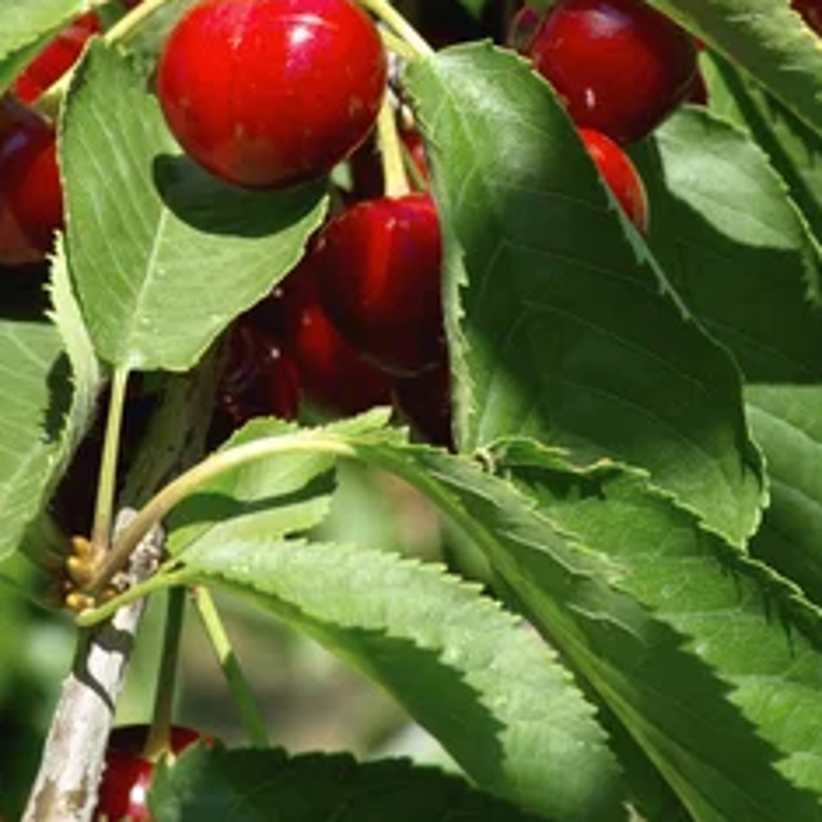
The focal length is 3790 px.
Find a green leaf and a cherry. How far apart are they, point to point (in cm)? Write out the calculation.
Green leaf: pixel (795, 383), depth ≈ 41.7 cm
Cherry: pixel (271, 85), depth ≈ 38.1 cm
Gap across the image ≈ 6.6 cm
Depth gap = 41.7 - 38.1 = 3.6 cm
Total distance = sqrt(gap across the image^2 + depth gap^2) = sqrt(6.6^2 + 3.6^2) = 7.5 cm
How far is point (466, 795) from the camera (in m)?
0.34
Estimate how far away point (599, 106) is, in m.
0.40
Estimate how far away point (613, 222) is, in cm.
38.2
